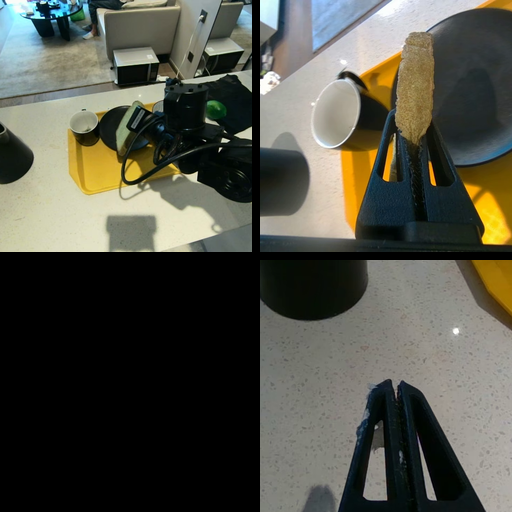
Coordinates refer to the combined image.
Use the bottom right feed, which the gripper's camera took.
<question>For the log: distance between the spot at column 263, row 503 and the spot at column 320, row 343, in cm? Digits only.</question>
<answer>17.5</answer>
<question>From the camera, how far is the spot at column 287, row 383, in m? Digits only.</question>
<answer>0.346</answer>
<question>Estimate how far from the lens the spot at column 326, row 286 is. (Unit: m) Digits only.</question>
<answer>0.363</answer>
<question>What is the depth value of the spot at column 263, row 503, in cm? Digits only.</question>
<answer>28.4</answer>
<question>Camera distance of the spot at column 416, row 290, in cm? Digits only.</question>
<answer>42.8</answer>
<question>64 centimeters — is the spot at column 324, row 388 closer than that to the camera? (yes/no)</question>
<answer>yes</answer>
